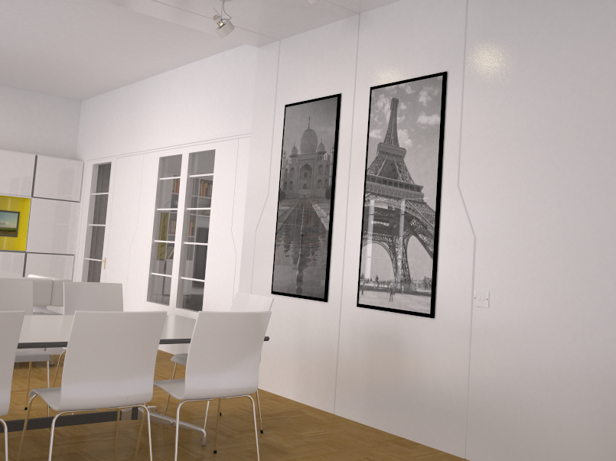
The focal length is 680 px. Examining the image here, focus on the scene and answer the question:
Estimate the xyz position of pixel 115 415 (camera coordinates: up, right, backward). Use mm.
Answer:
(-1173, -1224, -4362)

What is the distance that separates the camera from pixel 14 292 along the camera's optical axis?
4927 mm

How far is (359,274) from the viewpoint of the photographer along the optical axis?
5.43 meters

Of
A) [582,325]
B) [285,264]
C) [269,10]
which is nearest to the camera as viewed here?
[582,325]

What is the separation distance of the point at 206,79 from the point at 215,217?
5.58 ft

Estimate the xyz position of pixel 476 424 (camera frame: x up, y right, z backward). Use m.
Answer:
(-1.26, 1.09, -4.51)

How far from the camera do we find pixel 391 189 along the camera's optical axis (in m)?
5.21

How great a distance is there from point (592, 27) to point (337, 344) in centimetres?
302

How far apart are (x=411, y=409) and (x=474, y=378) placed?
611 mm

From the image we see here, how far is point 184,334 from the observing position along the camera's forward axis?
13.7 feet

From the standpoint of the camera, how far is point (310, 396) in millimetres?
5788

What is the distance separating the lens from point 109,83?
9596 millimetres

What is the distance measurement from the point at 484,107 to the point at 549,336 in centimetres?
157

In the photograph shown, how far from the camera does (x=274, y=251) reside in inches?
249

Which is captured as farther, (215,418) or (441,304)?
(215,418)

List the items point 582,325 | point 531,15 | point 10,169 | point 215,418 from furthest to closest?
point 10,169 > point 215,418 > point 531,15 > point 582,325

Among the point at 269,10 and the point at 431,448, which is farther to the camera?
the point at 269,10

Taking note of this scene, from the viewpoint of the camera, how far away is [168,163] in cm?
854

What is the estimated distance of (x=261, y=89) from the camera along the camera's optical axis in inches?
264

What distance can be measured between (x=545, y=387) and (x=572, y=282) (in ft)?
2.15

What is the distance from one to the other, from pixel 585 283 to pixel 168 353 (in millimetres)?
5273

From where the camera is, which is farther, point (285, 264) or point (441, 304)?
point (285, 264)

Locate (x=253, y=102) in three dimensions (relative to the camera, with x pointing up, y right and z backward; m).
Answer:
(1.30, -0.55, -6.80)
